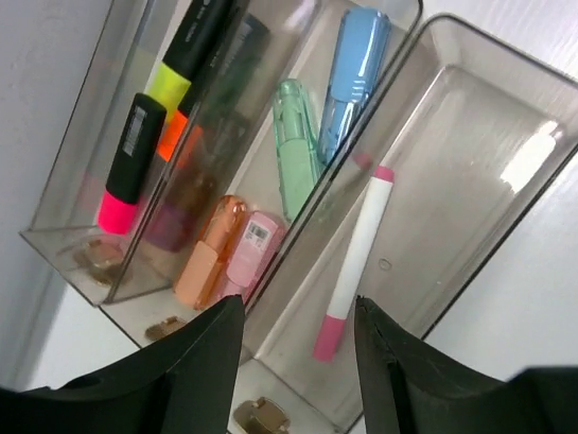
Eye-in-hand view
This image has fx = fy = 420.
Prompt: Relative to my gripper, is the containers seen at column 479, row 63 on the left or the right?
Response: right

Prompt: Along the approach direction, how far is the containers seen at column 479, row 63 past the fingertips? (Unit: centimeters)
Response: 11.1 cm

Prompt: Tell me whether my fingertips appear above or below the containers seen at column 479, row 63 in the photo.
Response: below

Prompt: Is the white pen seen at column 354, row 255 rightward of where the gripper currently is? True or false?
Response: true

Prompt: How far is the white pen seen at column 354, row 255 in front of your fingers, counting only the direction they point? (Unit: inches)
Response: 3.1 in

